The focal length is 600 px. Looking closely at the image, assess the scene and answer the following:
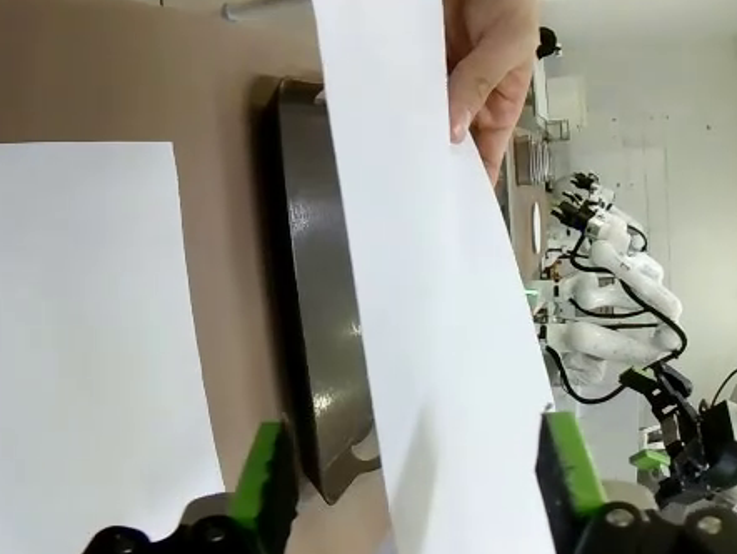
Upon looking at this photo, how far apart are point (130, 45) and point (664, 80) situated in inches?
180.98

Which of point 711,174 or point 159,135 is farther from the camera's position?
point 711,174

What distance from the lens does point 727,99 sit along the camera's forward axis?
152.16 inches

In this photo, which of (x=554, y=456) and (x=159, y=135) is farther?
(x=159, y=135)

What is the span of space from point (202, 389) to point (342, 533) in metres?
0.30

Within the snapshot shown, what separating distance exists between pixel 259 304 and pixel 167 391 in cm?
12.8

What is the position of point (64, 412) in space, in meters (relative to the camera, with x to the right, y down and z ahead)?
(-0.166, 0.075, 0.296)

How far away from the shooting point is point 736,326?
13.783 ft

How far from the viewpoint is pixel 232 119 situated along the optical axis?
45.1cm

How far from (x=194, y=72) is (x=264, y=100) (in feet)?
0.32

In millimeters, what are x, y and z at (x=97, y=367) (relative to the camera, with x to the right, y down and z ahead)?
(-157, 53, 323)

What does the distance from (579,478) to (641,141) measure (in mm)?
4719

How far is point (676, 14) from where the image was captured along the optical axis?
10.856 feet

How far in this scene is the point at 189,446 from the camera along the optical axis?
0.40 meters

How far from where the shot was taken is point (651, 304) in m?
2.07

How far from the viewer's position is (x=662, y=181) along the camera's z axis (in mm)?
4230

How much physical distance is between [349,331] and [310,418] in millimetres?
139

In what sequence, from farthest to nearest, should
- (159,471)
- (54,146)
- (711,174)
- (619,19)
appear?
(711,174) > (619,19) > (159,471) > (54,146)

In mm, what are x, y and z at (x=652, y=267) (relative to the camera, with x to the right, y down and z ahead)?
(1184, -31, 2326)

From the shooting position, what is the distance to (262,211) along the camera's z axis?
0.49 metres

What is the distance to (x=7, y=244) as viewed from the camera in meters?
0.27

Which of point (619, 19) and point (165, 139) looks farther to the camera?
point (619, 19)

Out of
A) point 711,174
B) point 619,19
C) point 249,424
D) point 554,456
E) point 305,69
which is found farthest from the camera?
point 711,174
